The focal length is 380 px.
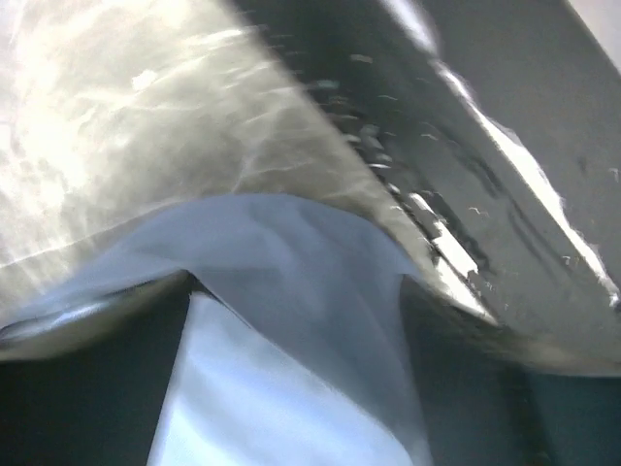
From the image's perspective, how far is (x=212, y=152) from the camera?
0.825 ft

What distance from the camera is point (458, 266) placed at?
234 millimetres

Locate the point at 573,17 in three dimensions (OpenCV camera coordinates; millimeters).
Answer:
(118, -97, 168)

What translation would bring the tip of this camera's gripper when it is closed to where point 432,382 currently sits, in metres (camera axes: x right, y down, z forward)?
(0.042, 0.025, -0.039)

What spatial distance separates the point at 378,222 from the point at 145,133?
0.170m

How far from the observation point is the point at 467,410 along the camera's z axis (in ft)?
0.281

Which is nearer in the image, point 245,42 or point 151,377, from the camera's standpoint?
point 151,377

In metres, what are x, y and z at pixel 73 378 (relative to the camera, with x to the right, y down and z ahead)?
(-0.048, 0.029, 0.077)

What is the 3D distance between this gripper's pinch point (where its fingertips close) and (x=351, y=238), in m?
0.086

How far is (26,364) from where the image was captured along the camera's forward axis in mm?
64

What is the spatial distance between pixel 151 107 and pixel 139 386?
0.660 feet

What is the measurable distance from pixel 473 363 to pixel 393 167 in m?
0.155

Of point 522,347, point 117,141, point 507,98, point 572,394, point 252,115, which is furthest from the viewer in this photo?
point 117,141

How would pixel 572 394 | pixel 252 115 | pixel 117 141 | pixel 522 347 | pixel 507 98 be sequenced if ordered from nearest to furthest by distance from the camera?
pixel 572 394, pixel 522 347, pixel 507 98, pixel 252 115, pixel 117 141

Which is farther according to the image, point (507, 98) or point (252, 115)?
point (252, 115)

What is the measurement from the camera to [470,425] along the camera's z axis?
0.275ft

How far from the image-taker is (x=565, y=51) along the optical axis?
174 millimetres

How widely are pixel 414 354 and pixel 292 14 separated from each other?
0.182 meters

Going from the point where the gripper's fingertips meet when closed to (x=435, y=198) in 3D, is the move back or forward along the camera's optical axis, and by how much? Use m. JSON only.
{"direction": "forward", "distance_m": 0.072}

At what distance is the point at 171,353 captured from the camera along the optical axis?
13.0cm

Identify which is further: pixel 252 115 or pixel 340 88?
pixel 252 115

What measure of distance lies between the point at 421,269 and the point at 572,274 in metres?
0.083

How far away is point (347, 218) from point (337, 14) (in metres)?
0.113

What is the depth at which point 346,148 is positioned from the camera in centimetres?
22.5

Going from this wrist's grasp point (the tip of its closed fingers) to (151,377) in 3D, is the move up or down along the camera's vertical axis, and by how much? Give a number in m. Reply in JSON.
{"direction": "down", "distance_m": 0.025}

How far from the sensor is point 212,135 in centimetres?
24.7

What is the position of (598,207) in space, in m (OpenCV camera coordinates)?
(0.150, -0.015, 0.195)
